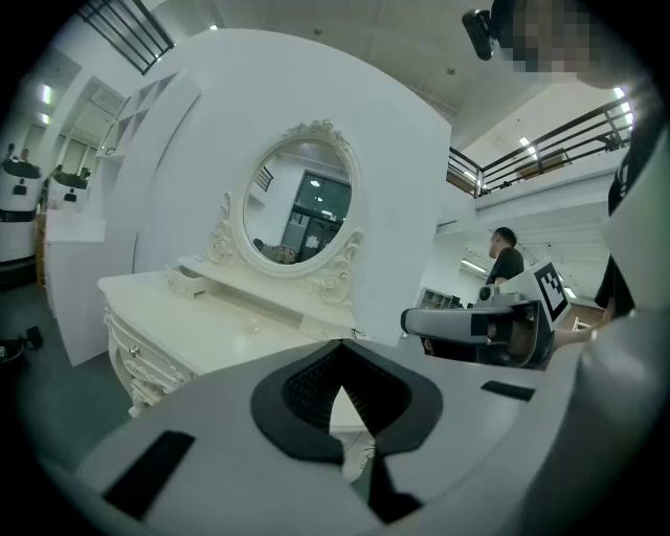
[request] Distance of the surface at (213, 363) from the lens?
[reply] Around 9.9 inches.
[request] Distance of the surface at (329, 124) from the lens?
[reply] Around 21.5 inches.
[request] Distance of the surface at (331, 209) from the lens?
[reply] Around 26.2 inches.
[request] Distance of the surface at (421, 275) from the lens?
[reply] Around 26.7 inches.
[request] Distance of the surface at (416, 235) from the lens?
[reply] Around 25.9 inches.
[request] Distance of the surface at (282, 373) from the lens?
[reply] Around 2.5 inches.
